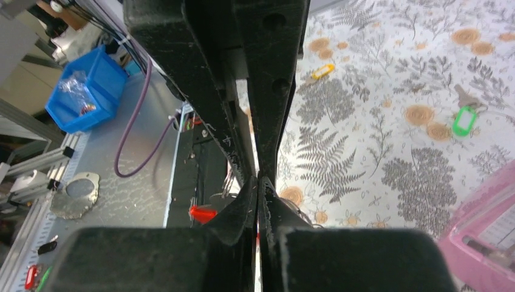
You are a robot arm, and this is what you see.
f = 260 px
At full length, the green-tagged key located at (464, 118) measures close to 49mm.
